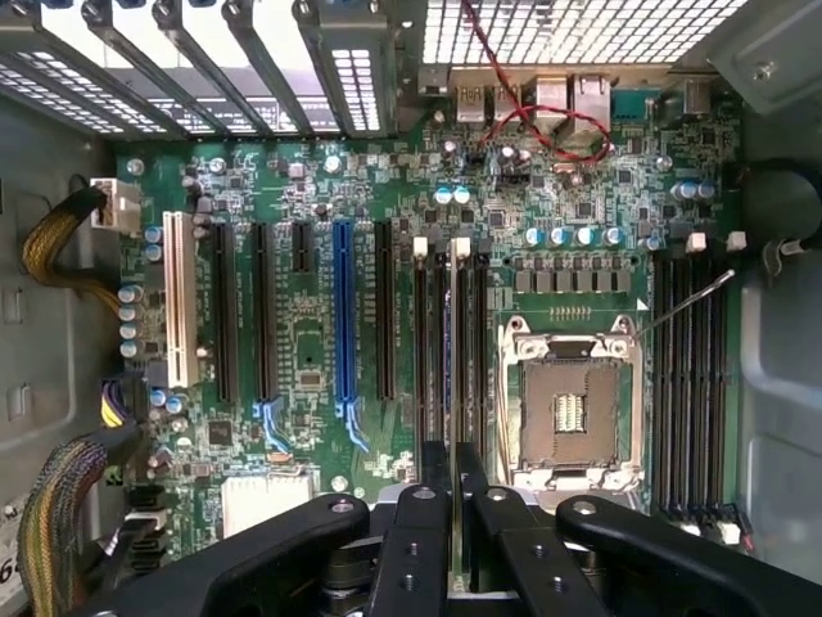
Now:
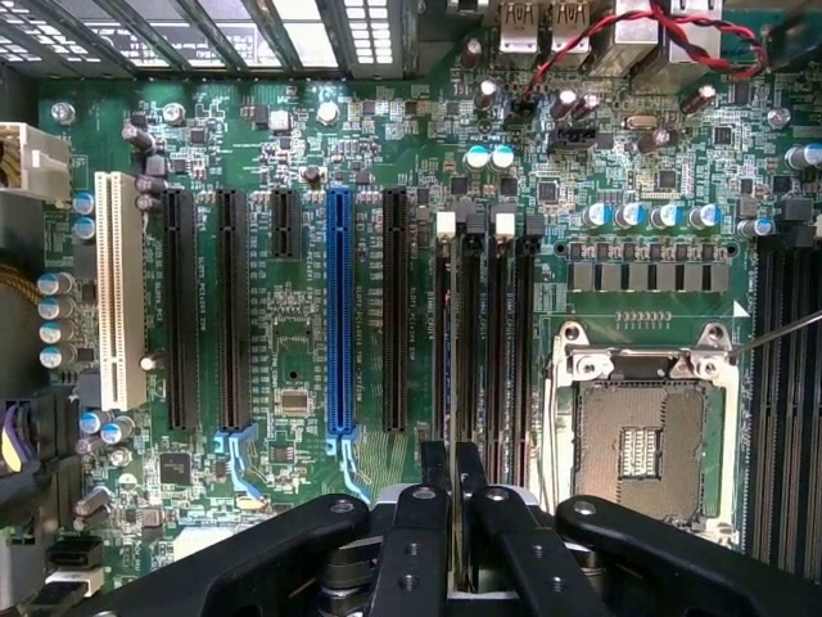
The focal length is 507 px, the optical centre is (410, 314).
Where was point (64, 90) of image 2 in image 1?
[135, 150]
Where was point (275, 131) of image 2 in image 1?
[293, 178]
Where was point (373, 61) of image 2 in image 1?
[365, 126]
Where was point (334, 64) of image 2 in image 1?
[336, 129]
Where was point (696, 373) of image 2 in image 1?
[609, 352]
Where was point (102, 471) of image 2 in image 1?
[164, 435]
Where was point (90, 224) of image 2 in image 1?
[157, 249]
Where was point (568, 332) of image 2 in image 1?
[514, 323]
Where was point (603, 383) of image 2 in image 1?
[540, 361]
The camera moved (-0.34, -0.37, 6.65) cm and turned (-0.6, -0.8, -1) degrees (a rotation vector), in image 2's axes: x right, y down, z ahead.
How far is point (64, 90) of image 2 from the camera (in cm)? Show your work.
In image 1: (135, 150)
Lens distortion: small
Without the rotation = (135, 150) rotated by (0.6, 0.8, 1) degrees = (146, 141)
Disparity in x = 146 − 64 = 82 px
Pixels from centre = 146 − 410 = -264 px
Depth = (focal length × move right − pixels from centre × move ahead) ÷ disparity = (507 × (-0.34) − (-264) × 6.65) ÷ 82 = (-172.38 − (-1755.6)) ÷ 82 = 1583.22 ÷ 82 = 19.3 cm
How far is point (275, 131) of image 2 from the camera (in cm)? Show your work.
In image 1: (293, 178)
Lens distortion: small
Without the rotation = (293, 178) rotated by (0.6, 0.8, 1) degrees = (303, 171)
Disparity in y = 171 − 131 = 40 px
Pixels from centre = 171 − 314 = -143 px
Depth = (focal length × move down − pixels from centre × move ahead) ÷ disparity = (507 × (-0.37) − (-143) × 6.65) ÷ 40 = (-187.59 − (-950.95)) ÷ 40 = 763.36 ÷ 40 = 19.1 cm
